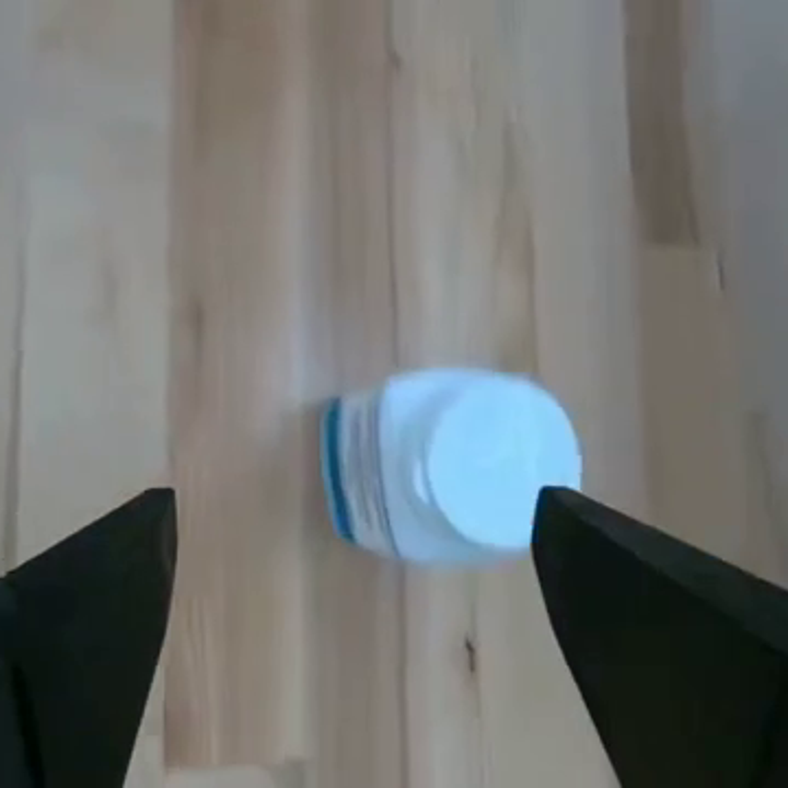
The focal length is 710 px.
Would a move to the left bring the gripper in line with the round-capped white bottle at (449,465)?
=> Nope.
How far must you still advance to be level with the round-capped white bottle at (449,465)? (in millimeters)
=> ~41 millimeters.
